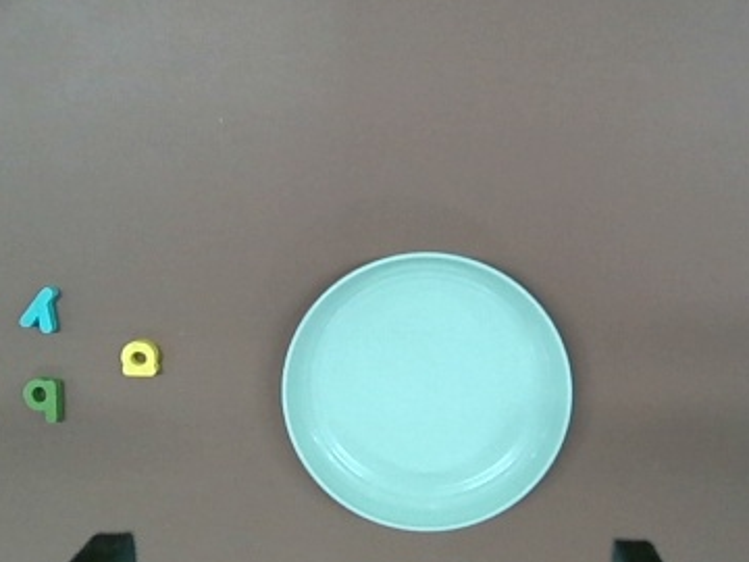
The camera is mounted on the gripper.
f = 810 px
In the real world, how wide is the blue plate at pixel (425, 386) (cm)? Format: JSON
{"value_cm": 19.8}
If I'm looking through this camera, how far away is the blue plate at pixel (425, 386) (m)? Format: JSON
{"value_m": 0.572}
